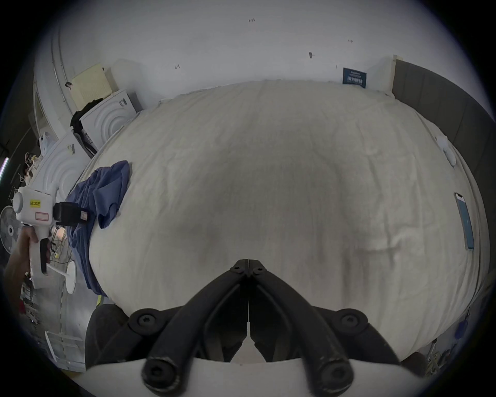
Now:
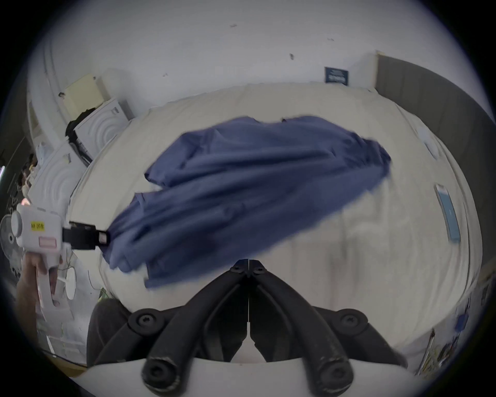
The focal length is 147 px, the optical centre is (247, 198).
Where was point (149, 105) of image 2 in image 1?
[158, 98]
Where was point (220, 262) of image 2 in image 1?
hidden
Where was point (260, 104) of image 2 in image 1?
[282, 98]
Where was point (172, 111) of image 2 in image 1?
[184, 103]
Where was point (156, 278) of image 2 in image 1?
moved
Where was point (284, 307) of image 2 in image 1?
on the gripper
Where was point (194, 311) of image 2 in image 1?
on the gripper
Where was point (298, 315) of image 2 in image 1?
on the gripper
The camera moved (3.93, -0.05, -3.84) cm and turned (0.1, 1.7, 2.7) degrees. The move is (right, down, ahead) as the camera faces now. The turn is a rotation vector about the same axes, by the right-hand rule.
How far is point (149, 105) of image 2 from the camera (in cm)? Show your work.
Match in image 1: (158, 98)
Lens distortion: too large to triangulate
Depth by eye ≈ 102.4 cm
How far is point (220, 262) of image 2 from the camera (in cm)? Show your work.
Match in image 1: hidden, so can't triangulate
Depth by eye ≈ 17.4 cm
